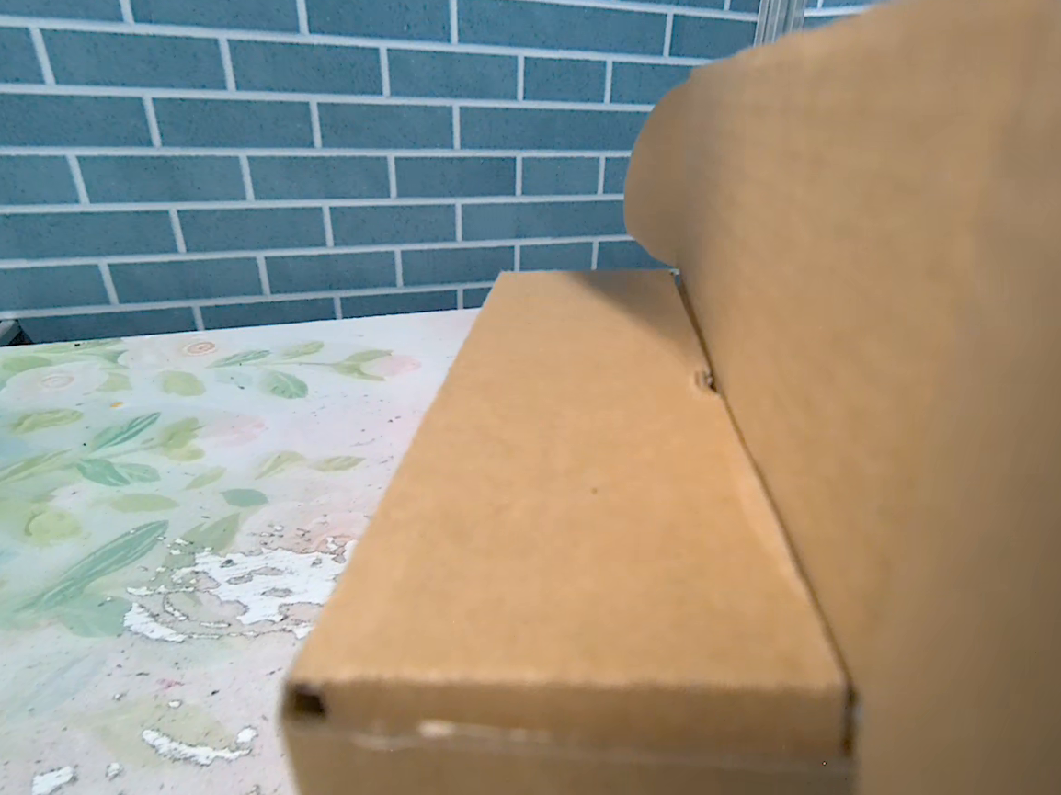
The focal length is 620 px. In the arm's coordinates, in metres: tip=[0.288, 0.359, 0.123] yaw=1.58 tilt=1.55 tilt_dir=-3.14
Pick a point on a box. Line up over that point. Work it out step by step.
Box: at (664, 539)
Going straight down, the gripper lands at: (547, 788)
Error right in the image ~ 0.011 m
Error up in the image ~ -0.004 m
Image right, in the arm's axes = (cos(yaw), sin(yaw)) = (cos(1.58), sin(1.58)) = (-0.009, 1.000)
Image up, in the arm's axes = (-sin(yaw), cos(yaw)) = (-1.000, -0.009)
Move = error right * image right + error up * image up = 0.011 * (-0.009, 1.000) + (-0.004) * (-1.000, -0.009) = (0.004, 0.011) m
Target = tip + move = (0.288, 0.359) + (0.004, 0.011) = (0.292, 0.370) m
Length of the move = sqrt(0.004**2 + 0.011**2) = 0.012 m
Lined up before moving (within 0.02 m)? 0.012 < 0.02, so yes
